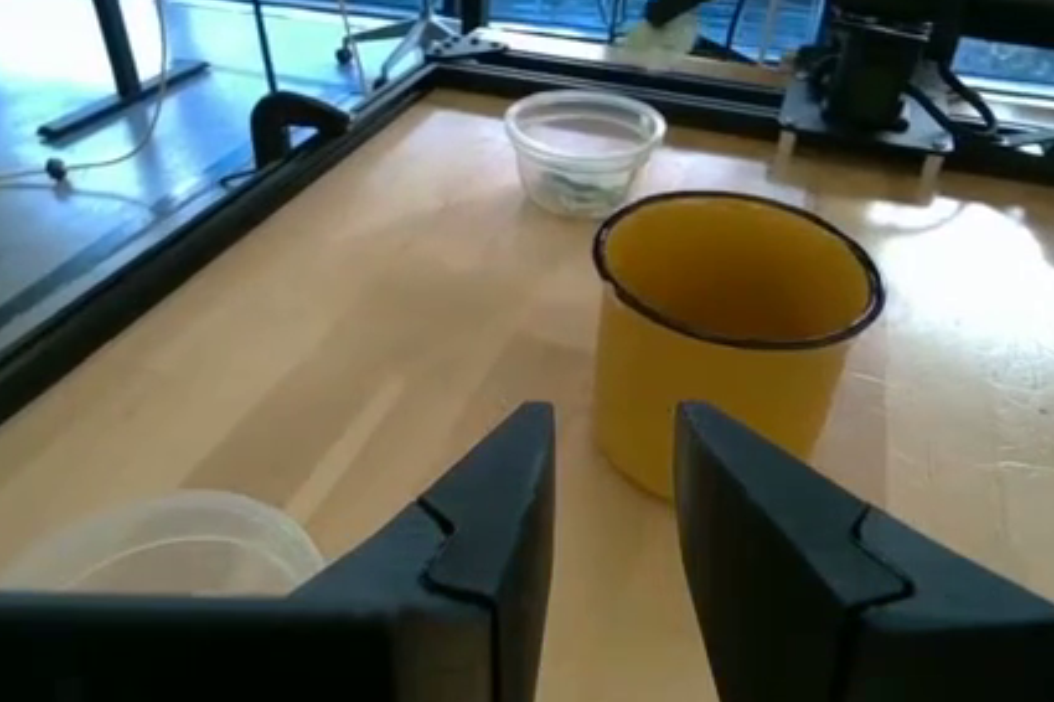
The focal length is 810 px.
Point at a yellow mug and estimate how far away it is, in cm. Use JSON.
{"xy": [742, 293], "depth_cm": 36.9}
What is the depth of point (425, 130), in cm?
64.7
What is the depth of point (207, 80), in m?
3.006
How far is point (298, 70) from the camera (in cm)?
291.7
